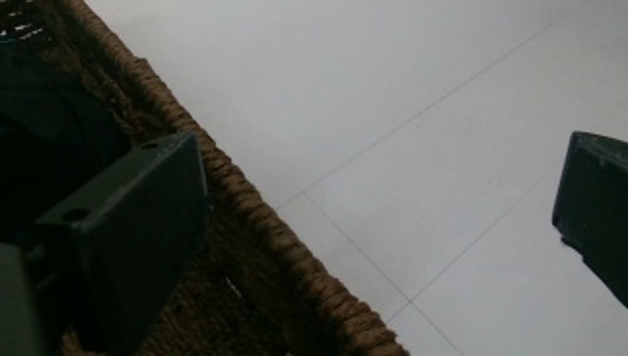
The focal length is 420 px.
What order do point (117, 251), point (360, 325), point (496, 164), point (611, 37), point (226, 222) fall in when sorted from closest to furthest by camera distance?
point (117, 251), point (360, 325), point (226, 222), point (496, 164), point (611, 37)

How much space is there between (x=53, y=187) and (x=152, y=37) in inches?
7.03

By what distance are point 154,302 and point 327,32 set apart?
1.029 ft

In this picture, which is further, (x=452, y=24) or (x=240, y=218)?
(x=452, y=24)

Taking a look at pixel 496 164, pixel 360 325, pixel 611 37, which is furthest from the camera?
pixel 611 37

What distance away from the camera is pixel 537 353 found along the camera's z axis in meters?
0.194

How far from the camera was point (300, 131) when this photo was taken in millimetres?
288

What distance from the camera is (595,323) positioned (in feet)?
0.663

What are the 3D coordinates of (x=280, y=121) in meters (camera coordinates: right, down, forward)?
(-0.022, -0.039, 0.294)

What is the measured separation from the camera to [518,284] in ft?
0.708

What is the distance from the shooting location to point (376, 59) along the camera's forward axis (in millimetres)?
333

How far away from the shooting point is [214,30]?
1.180 feet

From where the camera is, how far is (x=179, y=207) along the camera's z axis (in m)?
0.088

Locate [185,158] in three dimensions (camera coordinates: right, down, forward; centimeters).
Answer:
(-2.6, -0.4, 8.9)

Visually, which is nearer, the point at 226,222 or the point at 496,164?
the point at 226,222

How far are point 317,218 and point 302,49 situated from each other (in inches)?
6.26

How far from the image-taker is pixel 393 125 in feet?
0.948

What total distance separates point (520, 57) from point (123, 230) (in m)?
0.345

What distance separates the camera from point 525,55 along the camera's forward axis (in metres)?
0.334

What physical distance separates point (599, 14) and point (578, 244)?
385 millimetres

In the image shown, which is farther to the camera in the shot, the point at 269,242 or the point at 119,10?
the point at 119,10

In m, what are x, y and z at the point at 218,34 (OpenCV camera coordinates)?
(-0.077, -0.118, 0.356)
